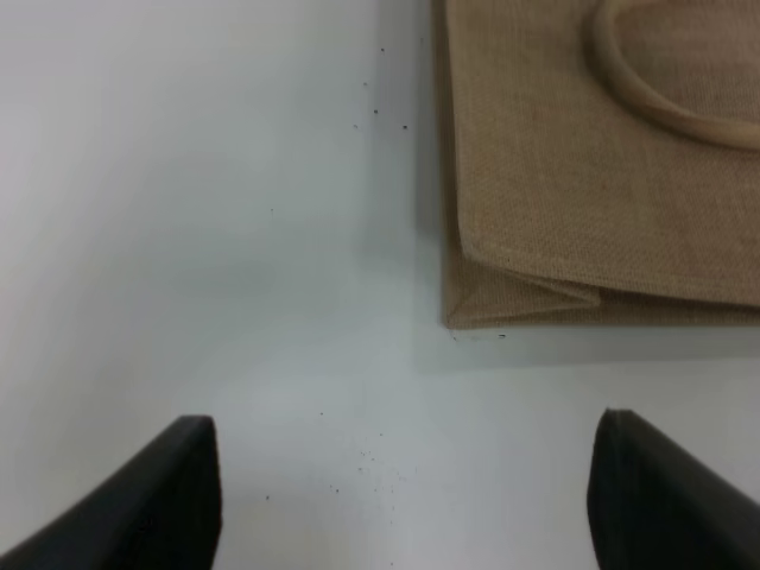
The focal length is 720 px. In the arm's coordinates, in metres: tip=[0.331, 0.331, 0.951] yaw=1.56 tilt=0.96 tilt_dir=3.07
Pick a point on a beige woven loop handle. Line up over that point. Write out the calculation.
Beige woven loop handle: pixel (710, 130)
Where the gripper would land: below the image
Offset right in the image ≈ 0.203 m
Offset up in the image ≈ 0.264 m
Image right, in the arm's axes = (cos(yaw), sin(yaw)) = (cos(1.56), sin(1.56)) = (0.011, 1.000)
Image up, in the arm's axes = (-sin(yaw), cos(yaw)) = (-1.000, 0.011)
Move = offset right × image right + offset up × image up = 0.203 × (0.011, 1.000) + 0.264 × (-1.000, 0.011) = (-0.262, 0.206) m
Goal = tip + move = (0.331, 0.331) + (-0.262, 0.206) = (0.069, 0.537) m
Length of the move = √((-0.262)² + 0.206²) = 0.333 m
Lined up before moving (within 0.02 m)? 0.333 ≥ 0.02, so no
